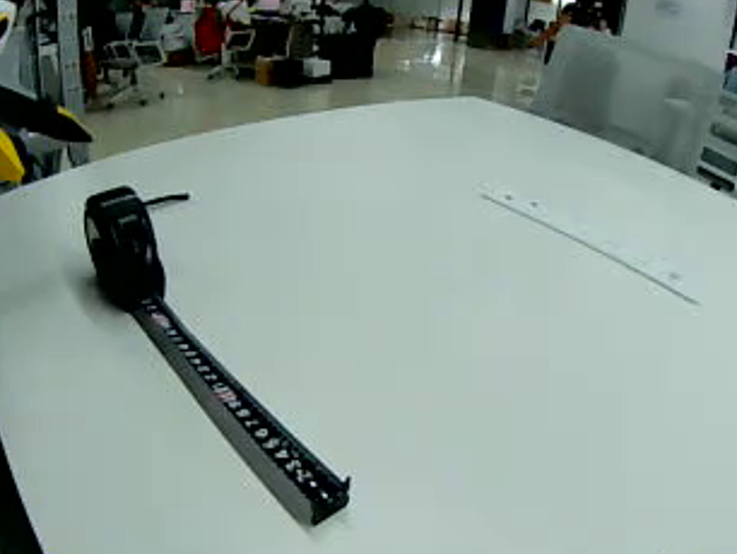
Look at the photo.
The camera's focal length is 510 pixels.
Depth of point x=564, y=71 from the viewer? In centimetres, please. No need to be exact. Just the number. 119
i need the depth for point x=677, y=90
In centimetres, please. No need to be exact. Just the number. 99
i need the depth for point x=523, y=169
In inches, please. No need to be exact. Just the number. 30
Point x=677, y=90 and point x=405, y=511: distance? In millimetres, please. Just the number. 1175
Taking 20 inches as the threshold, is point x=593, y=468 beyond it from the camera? nope
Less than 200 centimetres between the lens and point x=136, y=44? nope
